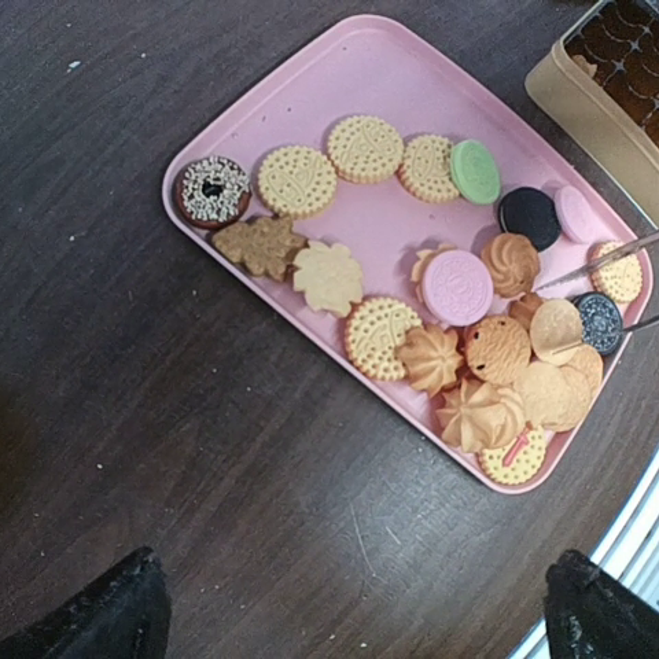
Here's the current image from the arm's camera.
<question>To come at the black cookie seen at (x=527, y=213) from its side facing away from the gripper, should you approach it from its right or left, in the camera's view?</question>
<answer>right</answer>
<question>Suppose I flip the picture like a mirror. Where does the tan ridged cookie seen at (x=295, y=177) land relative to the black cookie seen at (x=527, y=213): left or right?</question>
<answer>right</answer>
